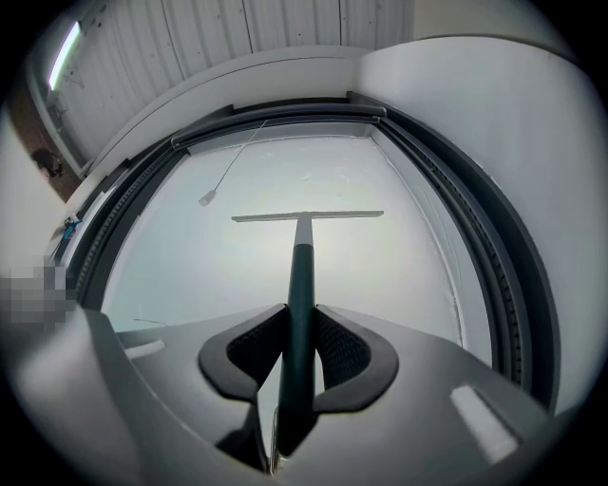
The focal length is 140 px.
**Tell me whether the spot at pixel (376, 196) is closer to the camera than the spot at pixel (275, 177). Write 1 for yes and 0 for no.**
1

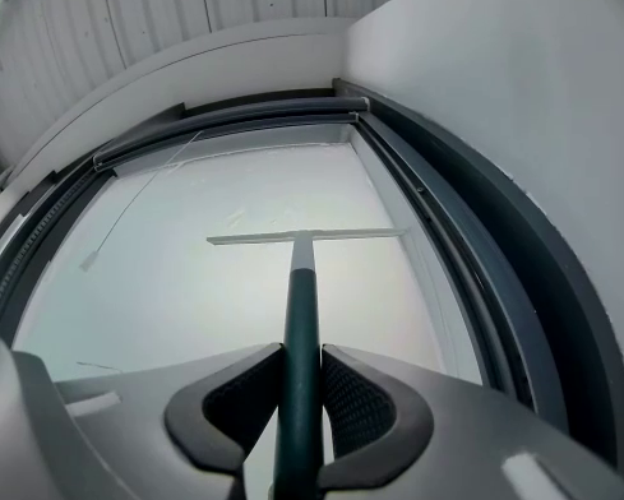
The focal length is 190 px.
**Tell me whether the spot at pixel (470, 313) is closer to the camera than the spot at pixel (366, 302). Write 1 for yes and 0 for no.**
1

